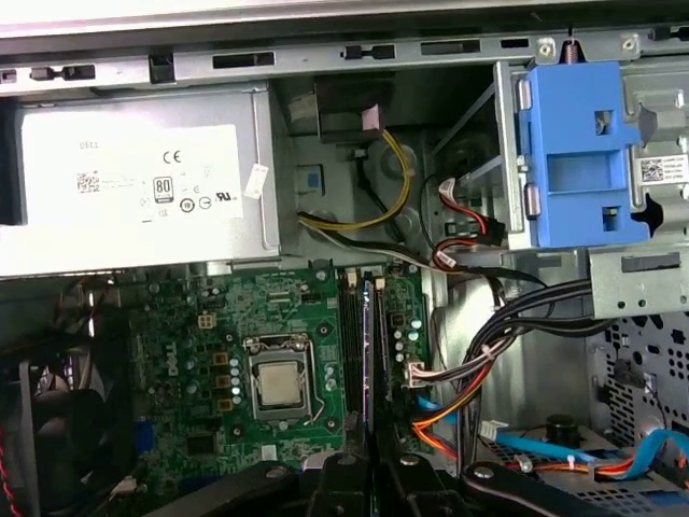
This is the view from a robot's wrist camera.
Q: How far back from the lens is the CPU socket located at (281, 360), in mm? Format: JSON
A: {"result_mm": 333}
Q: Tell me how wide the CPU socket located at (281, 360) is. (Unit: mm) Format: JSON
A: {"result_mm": 47}
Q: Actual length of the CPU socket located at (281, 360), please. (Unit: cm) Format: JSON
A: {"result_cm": 6.6}
